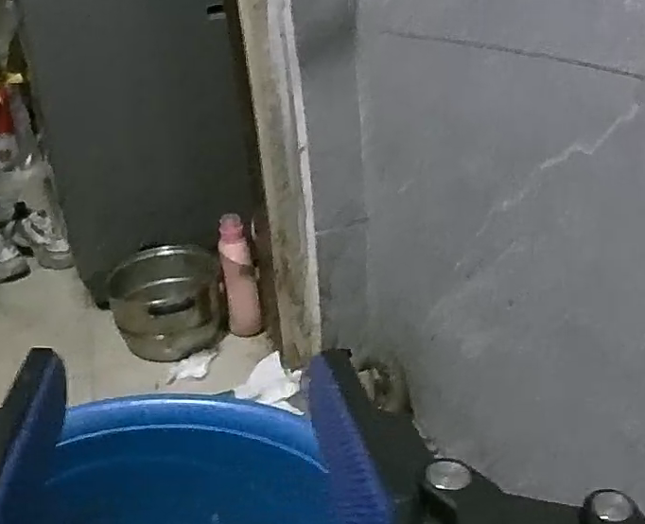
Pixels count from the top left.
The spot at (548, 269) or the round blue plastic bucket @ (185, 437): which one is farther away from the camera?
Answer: the spot at (548, 269)
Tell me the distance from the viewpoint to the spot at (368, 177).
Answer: Maybe 0.871 m.
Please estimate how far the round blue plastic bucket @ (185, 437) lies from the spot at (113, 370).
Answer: Best guess: 0.772 m.
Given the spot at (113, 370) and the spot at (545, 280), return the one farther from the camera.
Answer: The spot at (113, 370) is further.
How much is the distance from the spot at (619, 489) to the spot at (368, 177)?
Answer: I get 0.568 m.
